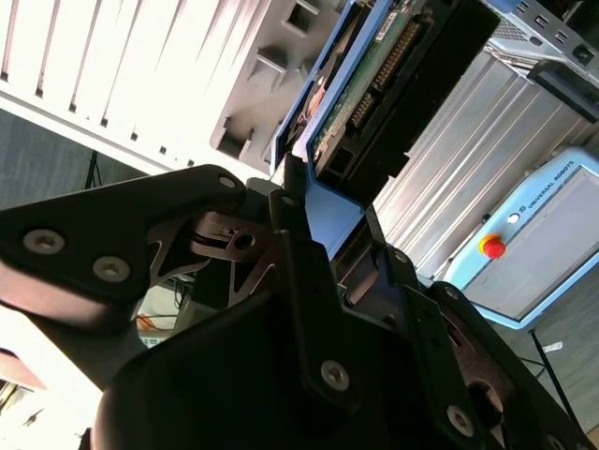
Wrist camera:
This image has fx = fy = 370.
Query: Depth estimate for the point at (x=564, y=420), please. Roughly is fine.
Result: 9 centimetres.
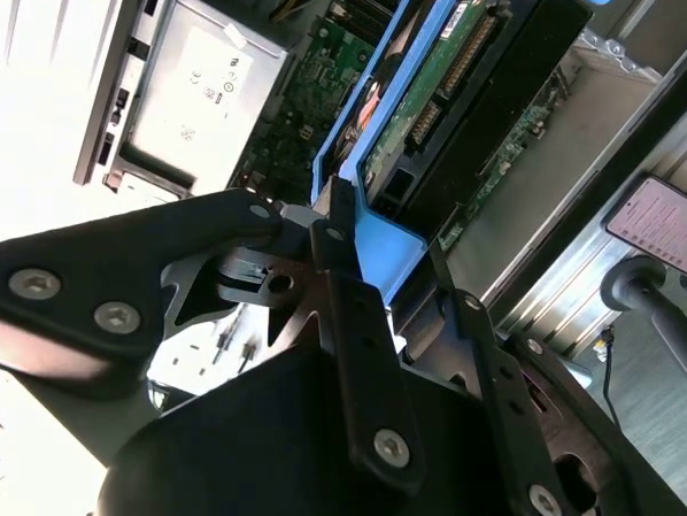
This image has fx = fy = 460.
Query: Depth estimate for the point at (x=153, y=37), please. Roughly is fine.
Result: 29 centimetres.
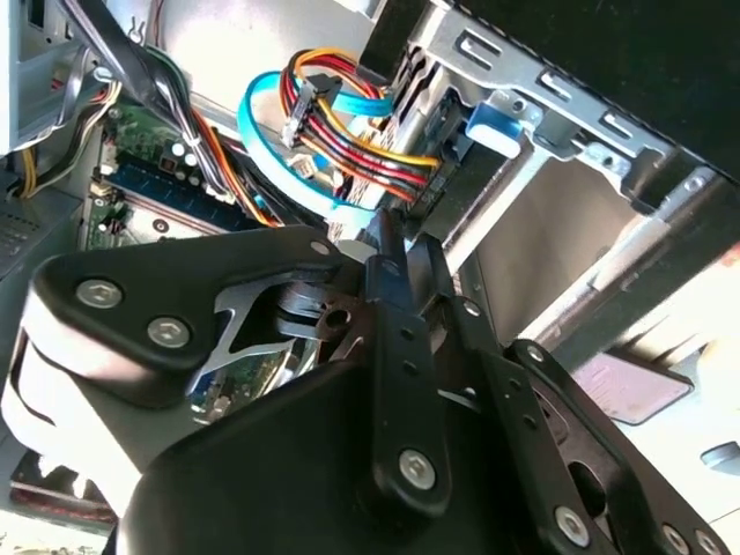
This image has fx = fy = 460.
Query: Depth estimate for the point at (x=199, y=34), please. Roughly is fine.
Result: 27 centimetres.
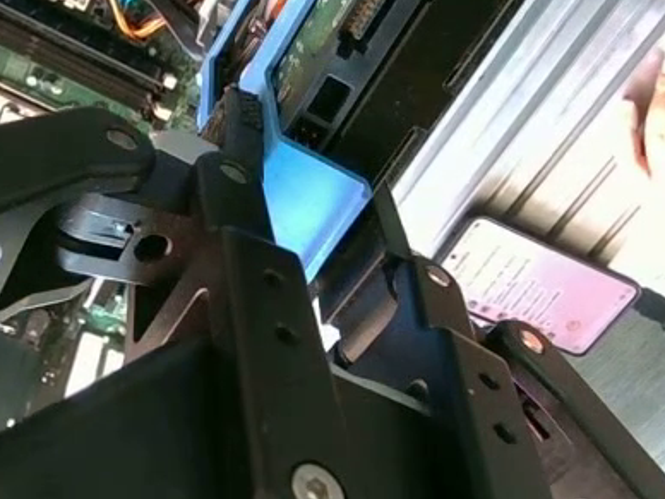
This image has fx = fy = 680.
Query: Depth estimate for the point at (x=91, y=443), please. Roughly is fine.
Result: 6 centimetres.
